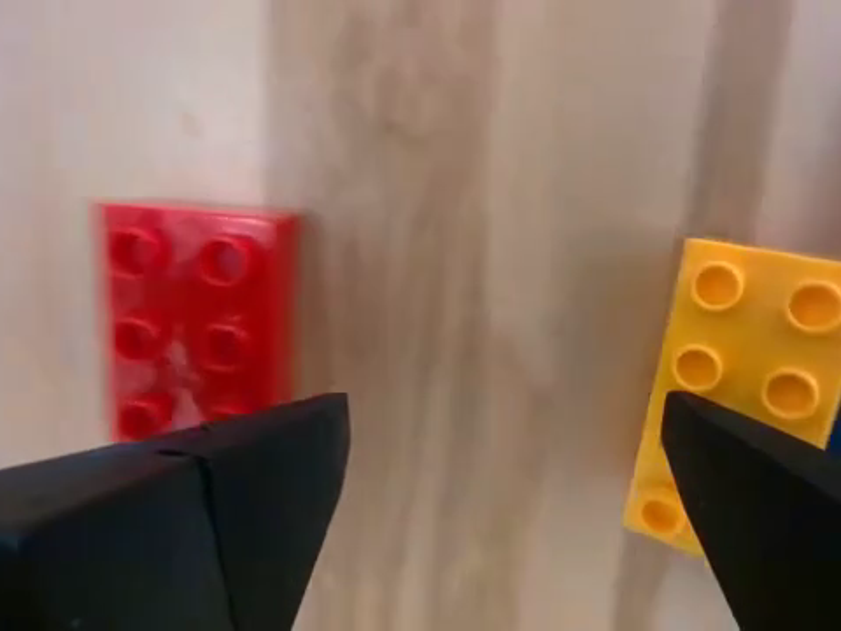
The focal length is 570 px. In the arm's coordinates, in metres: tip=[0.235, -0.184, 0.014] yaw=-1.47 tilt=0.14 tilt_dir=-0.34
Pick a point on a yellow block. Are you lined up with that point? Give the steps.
Yellow block: pixel (747, 389)
Going straight down, the gripper lands at: (498, 387)
Error right in the image ≈ 0.045 m
Error up in the image ≈ 0.006 m
Image right, in the arm's axes = (cos(yaw), sin(yaw)) = (cos(-1.47), sin(-1.47)) = (0.101, -0.995)
Image up, in the arm's axes = (-sin(yaw), cos(yaw)) = (0.995, 0.101)
Move = error right × image right + error up × image up = 0.045 × (0.101, -0.995) + 0.006 × (0.995, 0.101) = (0.011, -0.044) m
Target = tip + move = (0.235, -0.184) + (0.011, -0.044) = (0.246, -0.228) m
Length of the move = √(0.011² + (-0.044)²) = 0.045 m
Lined up (within 0.02 m)? 0.045 ≥ 0.02, so no
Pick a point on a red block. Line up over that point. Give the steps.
Red block: pixel (193, 316)
Going straight down, the gripper lands at: (498, 387)
Error right in the image ≈ -0.058 m
Error up in the image ≈ 0.022 m
Image right, in the arm's axes = (cos(yaw), sin(yaw)) = (cos(-1.47), sin(-1.47)) = (0.101, -0.995)
Image up, in the arm's axes = (-sin(yaw), cos(yaw)) = (0.995, 0.101)
Move = error right × image right + error up × image up = -0.058 × (0.101, -0.995) + 0.022 × (0.995, 0.101) = (0.016, 0.060) m
Target = tip + move = (0.235, -0.184) + (0.016, 0.060) = (0.251, -0.124) m
Length of the move = √(0.016² + 0.060²) = 0.062 m
Lined up before moving (within 0.02 m)? 0.062 ≥ 0.02, so no
